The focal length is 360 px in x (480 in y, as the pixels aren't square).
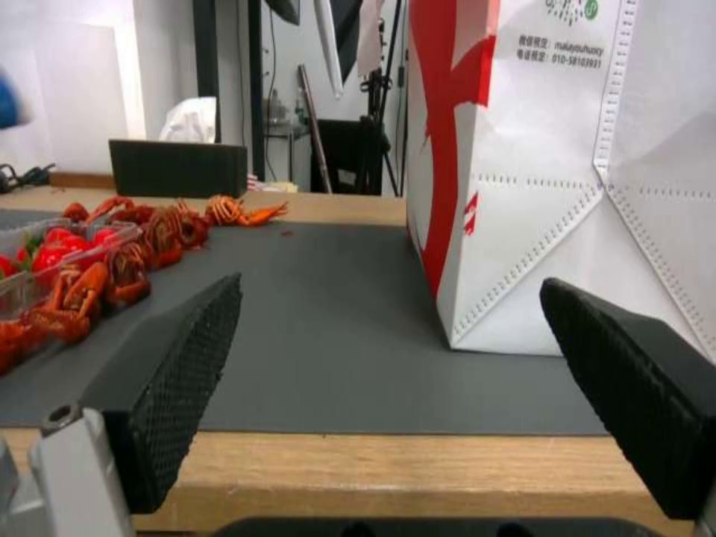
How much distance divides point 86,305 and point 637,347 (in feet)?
1.006

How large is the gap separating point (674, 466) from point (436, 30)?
0.896 feet

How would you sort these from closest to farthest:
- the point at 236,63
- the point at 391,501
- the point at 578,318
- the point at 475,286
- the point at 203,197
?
1. the point at 578,318
2. the point at 391,501
3. the point at 475,286
4. the point at 203,197
5. the point at 236,63

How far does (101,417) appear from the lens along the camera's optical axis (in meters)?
0.068

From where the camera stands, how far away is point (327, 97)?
8.806 feet

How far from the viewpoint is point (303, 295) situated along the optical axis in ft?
1.117

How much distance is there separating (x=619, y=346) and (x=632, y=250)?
209 mm

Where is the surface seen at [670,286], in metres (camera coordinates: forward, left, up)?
(0.252, -0.216, -0.009)

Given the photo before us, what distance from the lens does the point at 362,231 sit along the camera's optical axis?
0.547m

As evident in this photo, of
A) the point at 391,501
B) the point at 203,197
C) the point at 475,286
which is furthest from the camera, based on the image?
the point at 203,197

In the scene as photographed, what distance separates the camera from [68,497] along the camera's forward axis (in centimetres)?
5.9

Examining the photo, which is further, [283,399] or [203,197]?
[203,197]

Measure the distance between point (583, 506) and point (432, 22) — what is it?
0.269 m

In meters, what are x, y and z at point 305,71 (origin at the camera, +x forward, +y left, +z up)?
(2.601, 0.394, 1.067)

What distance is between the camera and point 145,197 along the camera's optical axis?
27.18 inches

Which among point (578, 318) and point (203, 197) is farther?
point (203, 197)

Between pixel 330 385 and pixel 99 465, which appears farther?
pixel 330 385

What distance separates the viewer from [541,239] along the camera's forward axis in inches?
9.75

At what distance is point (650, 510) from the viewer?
16.8cm

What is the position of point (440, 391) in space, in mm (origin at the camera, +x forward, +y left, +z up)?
(227, -50, -57)

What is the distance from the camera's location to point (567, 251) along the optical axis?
25.0 centimetres

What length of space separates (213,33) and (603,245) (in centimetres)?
89.5

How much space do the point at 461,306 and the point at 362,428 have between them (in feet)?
0.335
